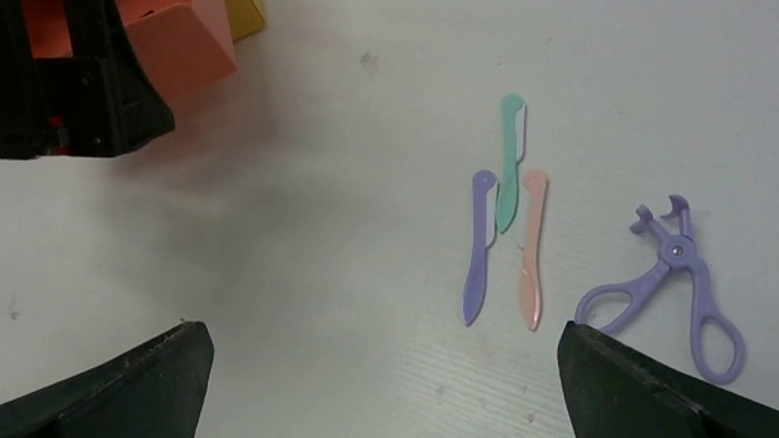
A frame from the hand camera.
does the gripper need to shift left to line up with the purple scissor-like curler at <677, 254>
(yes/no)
No
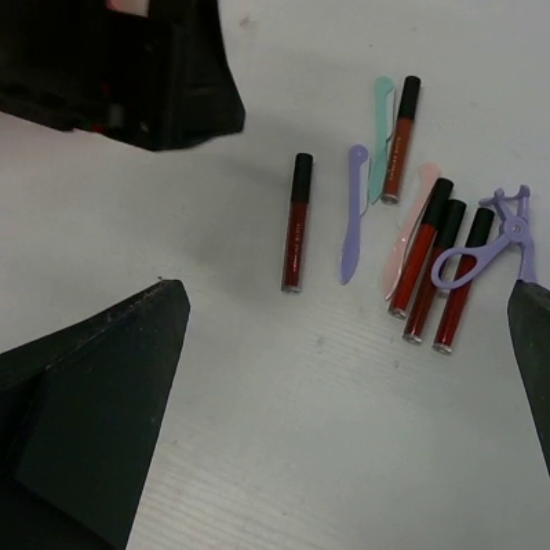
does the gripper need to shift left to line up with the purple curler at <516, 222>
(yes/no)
No
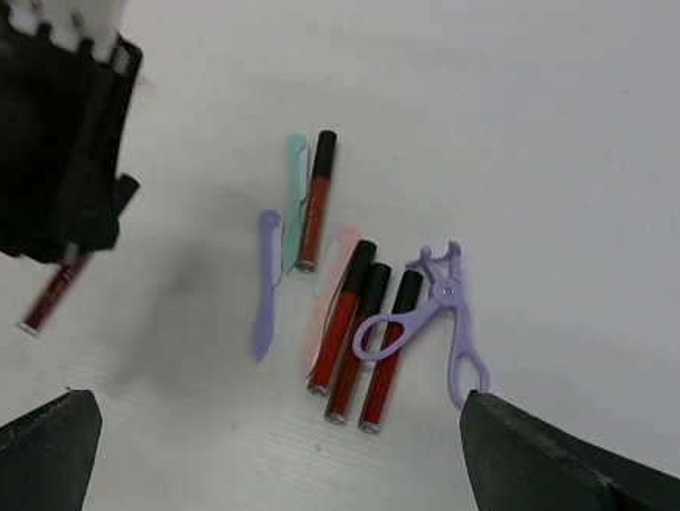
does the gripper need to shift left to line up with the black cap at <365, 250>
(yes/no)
No
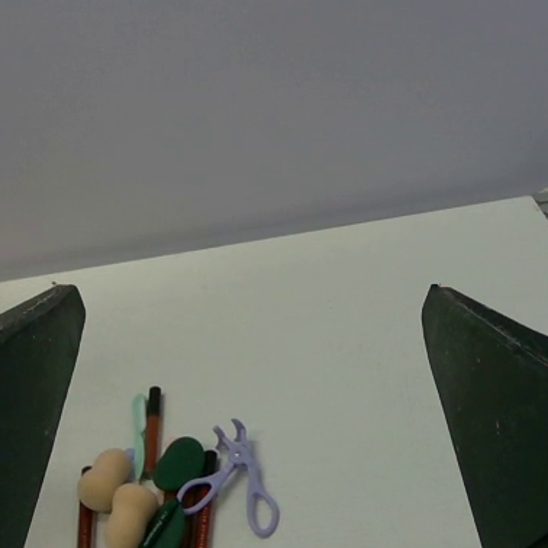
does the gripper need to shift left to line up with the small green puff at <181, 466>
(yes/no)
Yes
